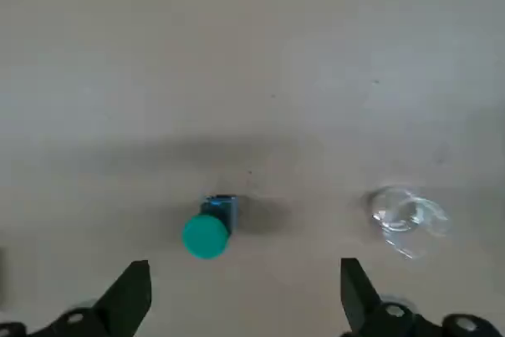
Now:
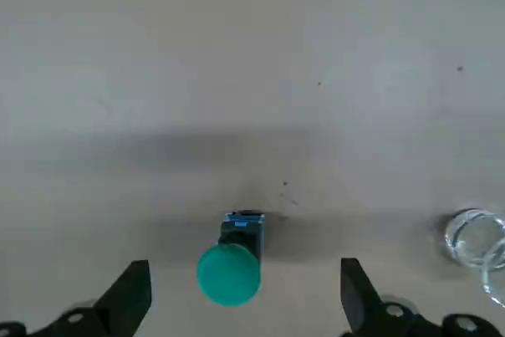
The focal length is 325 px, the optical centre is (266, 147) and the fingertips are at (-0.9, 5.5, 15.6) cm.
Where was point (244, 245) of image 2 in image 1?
[218, 218]
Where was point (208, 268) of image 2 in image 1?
[190, 231]
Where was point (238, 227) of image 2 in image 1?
[213, 205]
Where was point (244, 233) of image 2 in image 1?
[218, 209]
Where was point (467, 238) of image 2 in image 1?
[385, 209]
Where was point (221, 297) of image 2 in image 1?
[200, 251]
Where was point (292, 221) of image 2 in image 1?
[256, 201]
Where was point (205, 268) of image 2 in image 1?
[188, 231]
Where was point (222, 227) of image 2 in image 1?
[202, 205]
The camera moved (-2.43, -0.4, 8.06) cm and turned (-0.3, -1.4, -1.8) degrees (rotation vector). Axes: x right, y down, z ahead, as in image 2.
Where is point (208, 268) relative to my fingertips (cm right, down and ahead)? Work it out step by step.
Match in image 1: (190, 231)
Lens distortion: small
Corrected for the turn = (190, 231) rotated by (0.3, 1.4, 1.8) degrees = (196, 226)
Disparity in y = 226 - 268 = -42 px
Pixels from centre = 226 - 147 = 79 px
Depth = (focal length × move down - pixels from centre × move ahead) / disparity = (325 × (-0.4) - 79 × 8.06) / (-42) = (-130 - 636.74) / (-42) = -766.74 / (-42) = 18.3 cm
Right of the camera = (x - centre x) × depth / focal length = (208 - 266) × 18.3 / 325 = -3.3 cm
Down from the camera = (y - centre y) × depth / focal length = (268 - 147) × 18.3 / 325 = 6.8 cm
From the fingertips = (right, down, depth) - fingertips = (-3.3, 6.8, 18.3) - (-0.9, 5.5, 15.6) = (-2.4, 1.3, 2.7) cm
Between the fingers? no
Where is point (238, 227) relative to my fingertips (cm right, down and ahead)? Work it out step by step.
Match in image 1: (213, 205)
Lens distortion: small
Corrected for the turn = (213, 205) rotated by (0.3, 1.4, 1.8) degrees = (219, 201)
Disparity in y = 201 - 227 = -26 px
Pixels from centre = 201 - 147 = 54 px
Depth = (focal length × move down - pixels from centre × move ahead) / disparity = (325 × (-0.4) - 54 × 8.06) / (-26) = (-130 - 435.24) / (-26) = -565.24 / (-26) = 21.7 cm
Right of the camera = (x - centre x) × depth / focal length = (238 - 266) × 21.7 / 325 = -1.9 cm
Down from the camera = (y - centre y) × depth / focal length = (227 - 147) × 21.7 / 325 = 5.3 cm
From the fingertips = (right, down, depth) - fingertips = (-1.9, 5.3, 21.7) - (-0.9, 5.5, 15.6) = (-1.0, -0.2, 6.1) cm
Between the fingers? no
